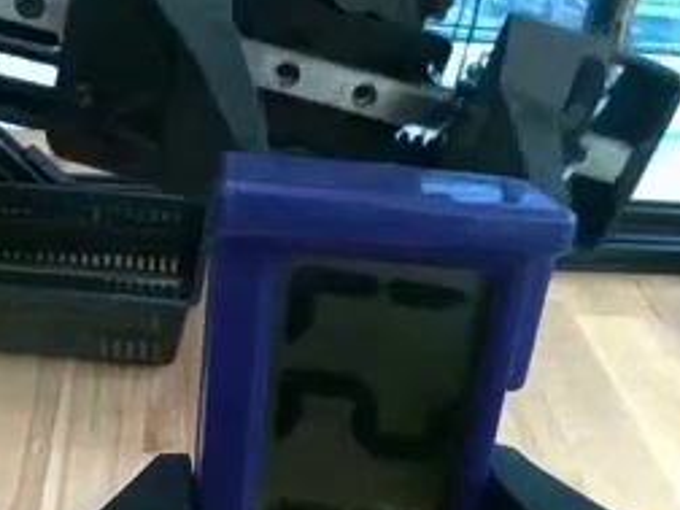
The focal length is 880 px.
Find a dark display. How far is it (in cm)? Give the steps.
Pixel: (371, 389)
Edges: (270, 436), (451, 463)
Size in the image = √((451 - 270)² + (463 - 436)²) = 183 px
Real size ≈ 1.9 cm
Depth = focal length × real size / size in the image = 880 × 1.9 / 183 = 9.1 cm
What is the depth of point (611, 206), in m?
0.239
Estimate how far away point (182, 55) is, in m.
0.163
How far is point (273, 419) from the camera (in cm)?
8.6
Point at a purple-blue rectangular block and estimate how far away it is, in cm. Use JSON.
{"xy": [384, 263], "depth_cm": 8.0}
